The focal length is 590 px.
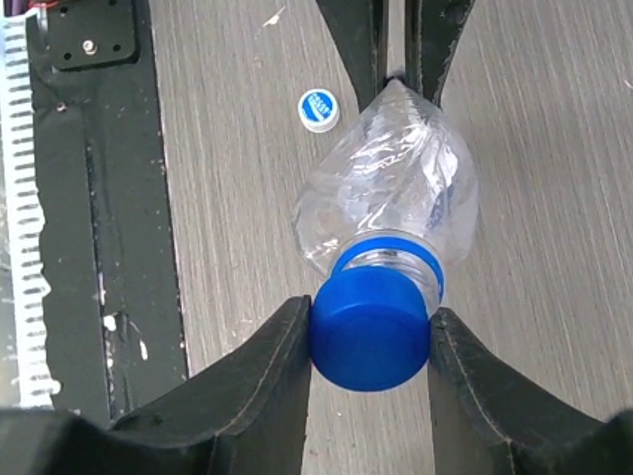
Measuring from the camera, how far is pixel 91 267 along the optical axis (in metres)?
0.47

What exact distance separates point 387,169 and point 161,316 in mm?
318

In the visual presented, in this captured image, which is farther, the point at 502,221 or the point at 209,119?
the point at 209,119

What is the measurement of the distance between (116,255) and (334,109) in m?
0.20

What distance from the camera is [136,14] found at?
0.49m

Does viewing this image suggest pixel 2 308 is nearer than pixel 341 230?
No

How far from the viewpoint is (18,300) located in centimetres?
47.0

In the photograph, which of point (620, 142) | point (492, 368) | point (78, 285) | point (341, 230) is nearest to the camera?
point (492, 368)

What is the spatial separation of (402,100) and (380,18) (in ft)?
0.09

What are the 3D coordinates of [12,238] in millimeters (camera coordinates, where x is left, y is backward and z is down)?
(234, -478, 1)

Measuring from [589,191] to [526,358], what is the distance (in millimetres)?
135

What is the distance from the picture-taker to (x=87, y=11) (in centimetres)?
49.2

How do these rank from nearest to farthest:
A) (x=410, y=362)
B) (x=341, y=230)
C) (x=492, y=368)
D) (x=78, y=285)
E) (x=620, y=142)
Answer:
(x=492, y=368), (x=410, y=362), (x=341, y=230), (x=620, y=142), (x=78, y=285)

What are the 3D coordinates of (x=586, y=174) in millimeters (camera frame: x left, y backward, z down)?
(-205, -424, -48)

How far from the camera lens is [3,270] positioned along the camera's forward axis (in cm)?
47.5

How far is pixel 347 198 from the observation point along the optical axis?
7.06 inches

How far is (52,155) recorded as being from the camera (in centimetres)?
48.2

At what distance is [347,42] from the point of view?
0.19 meters

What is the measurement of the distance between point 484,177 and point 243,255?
0.633ft

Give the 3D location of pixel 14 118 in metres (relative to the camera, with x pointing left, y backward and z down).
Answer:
(0.240, -0.493, -0.095)

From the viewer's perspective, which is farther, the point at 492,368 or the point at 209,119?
the point at 209,119

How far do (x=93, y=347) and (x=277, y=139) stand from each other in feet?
0.69

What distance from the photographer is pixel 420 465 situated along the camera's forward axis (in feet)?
1.35
